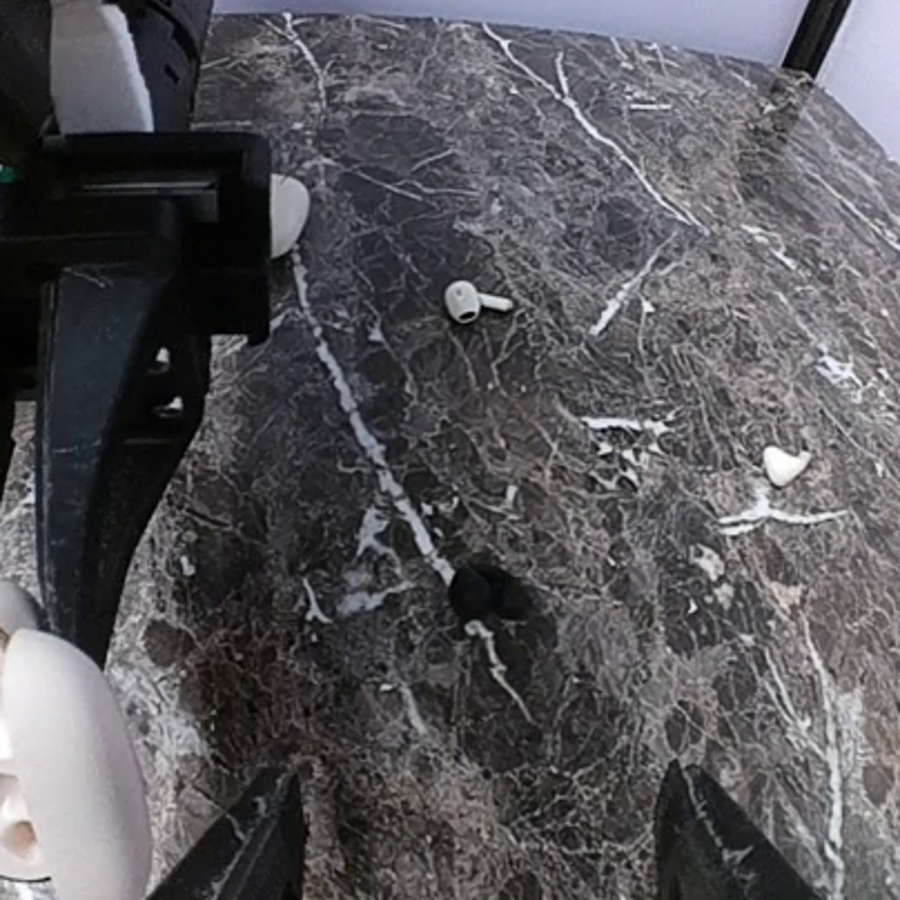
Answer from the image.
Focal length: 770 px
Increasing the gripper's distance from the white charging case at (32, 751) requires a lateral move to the right.
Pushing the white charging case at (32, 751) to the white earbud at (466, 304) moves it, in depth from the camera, farther
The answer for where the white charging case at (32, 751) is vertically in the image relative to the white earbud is down.
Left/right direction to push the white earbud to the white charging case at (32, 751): left.
